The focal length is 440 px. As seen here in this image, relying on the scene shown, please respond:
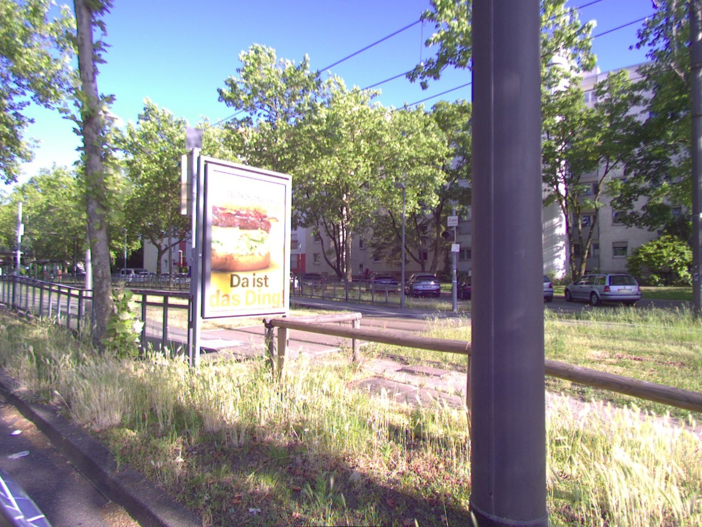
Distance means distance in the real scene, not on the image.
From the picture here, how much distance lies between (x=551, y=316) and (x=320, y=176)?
51.4 ft

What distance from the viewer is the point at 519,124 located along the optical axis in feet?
6.33

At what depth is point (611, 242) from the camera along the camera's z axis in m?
38.4

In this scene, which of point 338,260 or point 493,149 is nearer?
point 493,149

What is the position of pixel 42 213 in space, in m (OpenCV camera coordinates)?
(-33.08, -5.17, 46.58)

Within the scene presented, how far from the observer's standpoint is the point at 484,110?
2070mm

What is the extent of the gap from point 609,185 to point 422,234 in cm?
1820

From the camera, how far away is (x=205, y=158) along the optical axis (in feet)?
17.6

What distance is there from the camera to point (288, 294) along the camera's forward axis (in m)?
6.21

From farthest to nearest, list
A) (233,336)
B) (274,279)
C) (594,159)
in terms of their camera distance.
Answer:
(594,159) > (233,336) > (274,279)

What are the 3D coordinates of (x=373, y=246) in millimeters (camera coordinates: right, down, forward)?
(2334, -1746, 46101)

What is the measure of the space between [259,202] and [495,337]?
5.30 metres

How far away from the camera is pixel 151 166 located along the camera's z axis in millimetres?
28650

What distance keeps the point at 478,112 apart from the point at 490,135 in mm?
155

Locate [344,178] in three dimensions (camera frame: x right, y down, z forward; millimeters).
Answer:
(-431, -5032, 26587)

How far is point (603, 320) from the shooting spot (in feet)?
33.5

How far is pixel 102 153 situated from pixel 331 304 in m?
12.9

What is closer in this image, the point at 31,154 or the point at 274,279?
the point at 274,279

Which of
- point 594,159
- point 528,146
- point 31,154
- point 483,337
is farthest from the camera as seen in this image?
point 594,159

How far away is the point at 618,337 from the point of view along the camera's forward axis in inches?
363

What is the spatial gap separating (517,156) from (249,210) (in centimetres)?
436

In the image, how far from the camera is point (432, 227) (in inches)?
1767

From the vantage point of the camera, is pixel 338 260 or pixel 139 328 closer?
pixel 139 328
